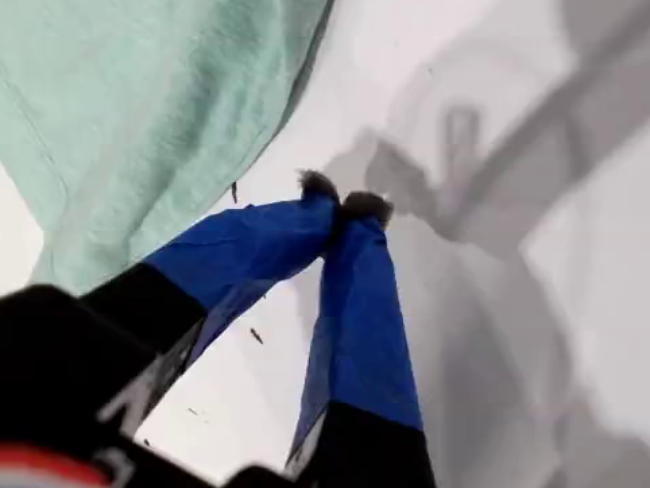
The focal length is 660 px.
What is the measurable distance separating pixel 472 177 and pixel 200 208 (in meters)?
0.090

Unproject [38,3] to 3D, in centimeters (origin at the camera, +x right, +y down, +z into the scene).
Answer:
(-9.8, -8.2, 23.3)

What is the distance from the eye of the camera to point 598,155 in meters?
0.143

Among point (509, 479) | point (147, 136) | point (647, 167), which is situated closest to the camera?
point (647, 167)

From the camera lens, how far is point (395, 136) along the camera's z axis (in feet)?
0.556

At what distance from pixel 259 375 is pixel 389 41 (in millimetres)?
108

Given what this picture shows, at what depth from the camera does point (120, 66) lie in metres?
0.215

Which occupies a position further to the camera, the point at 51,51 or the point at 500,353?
the point at 51,51

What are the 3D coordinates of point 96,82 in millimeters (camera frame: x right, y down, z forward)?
(-76, -53, 224)

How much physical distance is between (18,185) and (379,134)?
16.0 cm

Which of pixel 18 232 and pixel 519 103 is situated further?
pixel 18 232

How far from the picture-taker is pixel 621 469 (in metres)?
0.150

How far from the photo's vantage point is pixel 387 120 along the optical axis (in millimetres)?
170

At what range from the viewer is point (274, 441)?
21.0 cm

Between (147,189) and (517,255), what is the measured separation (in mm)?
115

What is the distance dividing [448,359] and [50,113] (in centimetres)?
16.7

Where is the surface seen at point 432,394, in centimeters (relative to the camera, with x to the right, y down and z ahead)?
(2.9, 4.0, 17.5)

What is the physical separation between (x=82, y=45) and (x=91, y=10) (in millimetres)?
12

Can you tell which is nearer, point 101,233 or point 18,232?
point 101,233

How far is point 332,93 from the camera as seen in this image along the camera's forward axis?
0.584ft

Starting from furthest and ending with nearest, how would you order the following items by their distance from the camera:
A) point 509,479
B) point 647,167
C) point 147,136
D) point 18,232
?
point 18,232
point 147,136
point 509,479
point 647,167

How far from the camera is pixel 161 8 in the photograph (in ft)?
0.649

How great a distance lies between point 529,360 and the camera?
158mm
